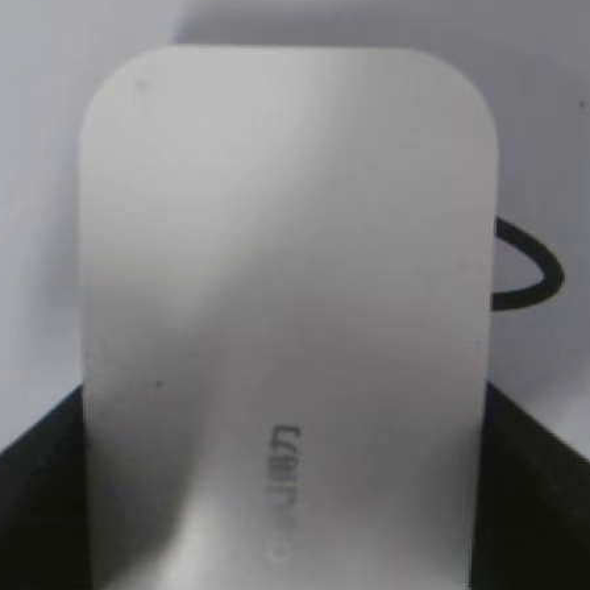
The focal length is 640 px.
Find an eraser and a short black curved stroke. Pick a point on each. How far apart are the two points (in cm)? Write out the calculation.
Eraser: pixel (283, 321), depth ≈ 9.1 cm
Short black curved stroke: pixel (553, 273), depth ≈ 13.6 cm
Difference in the image plane ≈ 5.7 cm
Depth difference = 13.6 − 9.1 = 4.5 cm
Distance = √(difference in the image plane² + depth difference²) = √(5.7² + 4.5²) = 7.3 cm
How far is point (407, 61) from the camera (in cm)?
9.0
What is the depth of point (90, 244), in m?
0.091
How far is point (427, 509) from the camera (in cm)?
9.5
